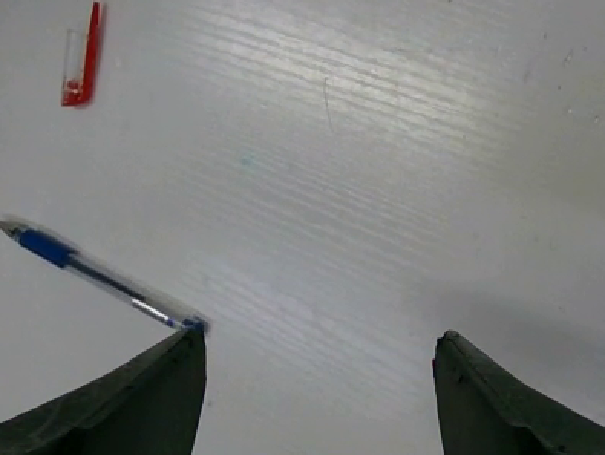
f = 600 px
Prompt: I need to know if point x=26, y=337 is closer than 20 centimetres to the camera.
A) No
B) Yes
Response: A

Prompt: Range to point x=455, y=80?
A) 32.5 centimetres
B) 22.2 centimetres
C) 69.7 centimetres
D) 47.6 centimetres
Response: B

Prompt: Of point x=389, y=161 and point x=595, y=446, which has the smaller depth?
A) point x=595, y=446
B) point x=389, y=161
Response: A

